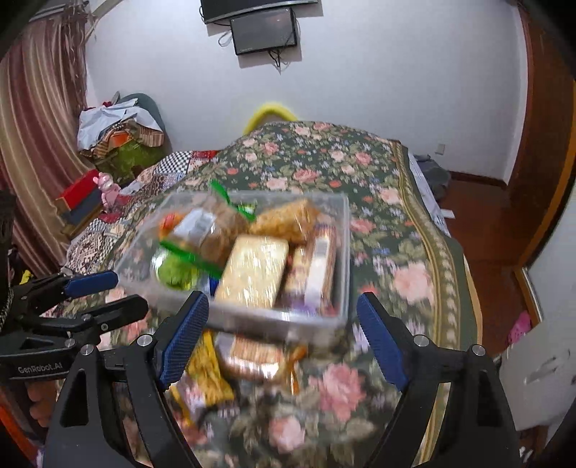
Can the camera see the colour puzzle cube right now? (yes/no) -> No
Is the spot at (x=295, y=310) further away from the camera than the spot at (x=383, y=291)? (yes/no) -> No
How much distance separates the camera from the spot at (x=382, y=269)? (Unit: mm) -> 246 millimetres
